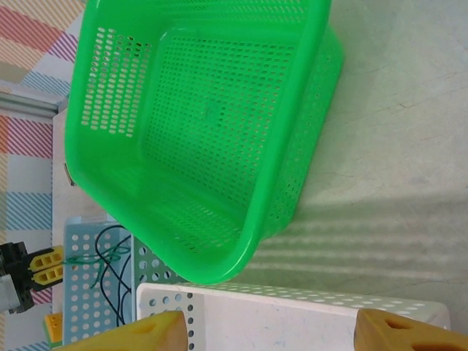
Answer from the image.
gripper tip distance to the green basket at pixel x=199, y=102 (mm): 369
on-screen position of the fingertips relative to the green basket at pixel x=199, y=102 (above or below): below
